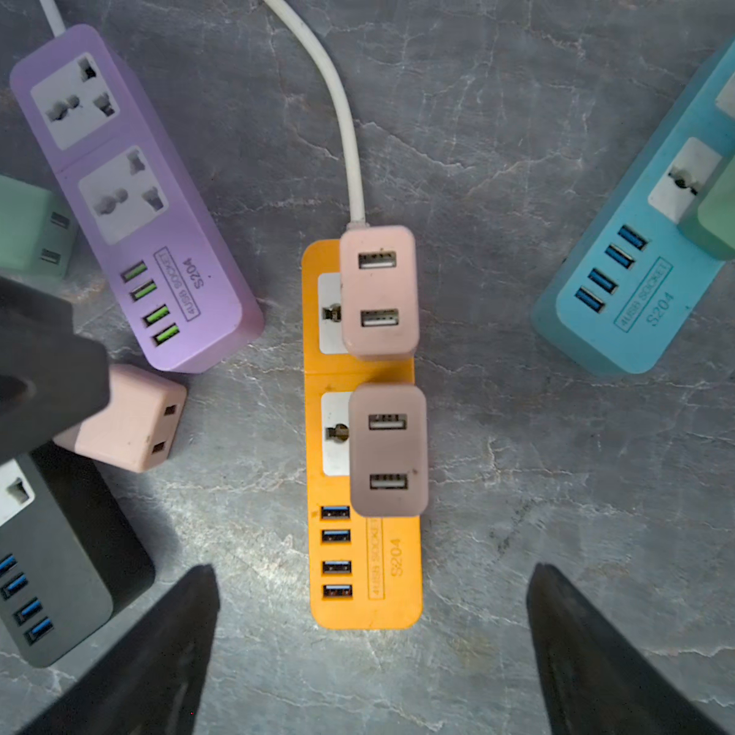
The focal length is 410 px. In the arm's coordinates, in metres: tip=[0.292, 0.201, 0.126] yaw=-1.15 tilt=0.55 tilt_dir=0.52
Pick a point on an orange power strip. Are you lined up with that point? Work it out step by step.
Orange power strip: at (367, 562)
Going straight down, the gripper lands at: (380, 479)
Gap right in the image: about -0.005 m
Gap up in the image: about -0.026 m
Image right, in the arm's axes = (cos(yaw), sin(yaw)) = (cos(-1.15), sin(-1.15)) = (0.408, -0.913)
Image up, in the arm's axes = (-sin(yaw), cos(yaw)) = (0.913, 0.408)
Move = gap right * image right + gap up * image up = -0.005 * (0.408, -0.913) + (-0.026) * (0.913, 0.408) = (-0.026, -0.006) m
Target = tip + move = (0.292, 0.201) + (-0.026, -0.006) = (0.266, 0.195) m
Length of the move = sqrt((-0.026)^2 + (-0.006)^2) = 0.027 m
Lined up (within 0.02 m)? 0.027 >= 0.02, so no
